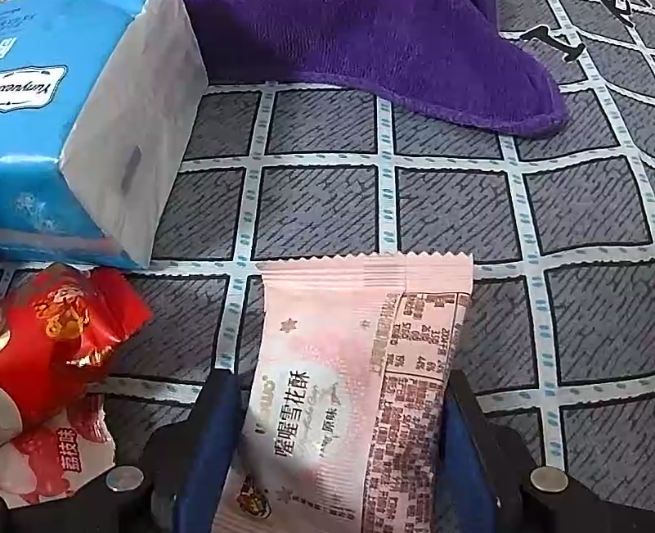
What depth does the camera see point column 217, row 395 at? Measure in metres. 0.103 metres
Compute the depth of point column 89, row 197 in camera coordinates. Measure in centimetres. 11.1 centimetres
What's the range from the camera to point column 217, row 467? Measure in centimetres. 9.0 centimetres
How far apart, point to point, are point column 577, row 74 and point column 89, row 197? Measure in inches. 7.1 inches
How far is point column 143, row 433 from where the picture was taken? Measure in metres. 0.120 metres
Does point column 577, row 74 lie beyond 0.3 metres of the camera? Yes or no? No
